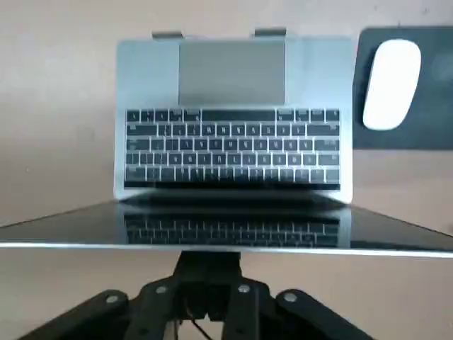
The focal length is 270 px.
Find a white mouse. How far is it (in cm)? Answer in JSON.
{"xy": [395, 70], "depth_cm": 34.5}
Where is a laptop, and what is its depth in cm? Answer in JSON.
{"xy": [228, 118], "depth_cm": 35.0}
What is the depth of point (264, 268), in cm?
49.1
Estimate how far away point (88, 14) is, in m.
0.38
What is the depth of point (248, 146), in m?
0.35
